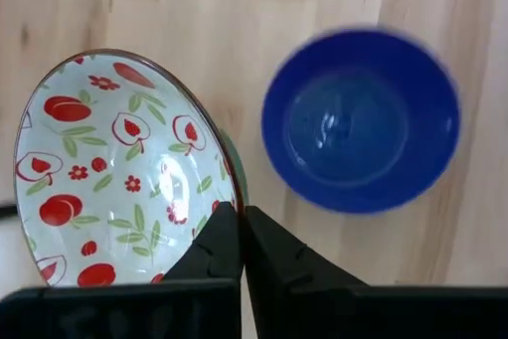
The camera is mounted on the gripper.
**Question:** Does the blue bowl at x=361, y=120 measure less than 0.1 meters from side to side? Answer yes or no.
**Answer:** No.

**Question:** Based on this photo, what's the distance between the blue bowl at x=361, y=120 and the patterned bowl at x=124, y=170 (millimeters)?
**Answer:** 190 millimeters.

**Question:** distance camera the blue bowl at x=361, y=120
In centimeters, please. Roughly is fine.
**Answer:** 26 centimeters.

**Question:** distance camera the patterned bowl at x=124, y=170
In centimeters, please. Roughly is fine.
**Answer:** 16 centimeters.

